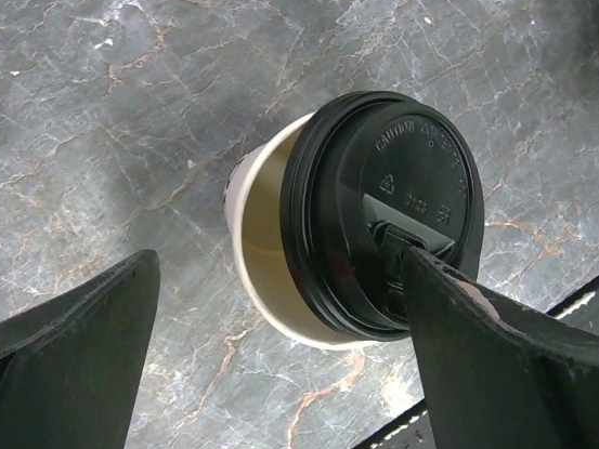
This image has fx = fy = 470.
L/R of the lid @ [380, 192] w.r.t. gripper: right
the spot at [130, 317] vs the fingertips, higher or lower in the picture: lower
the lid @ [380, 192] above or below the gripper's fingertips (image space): above
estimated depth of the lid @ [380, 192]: 153 millimeters
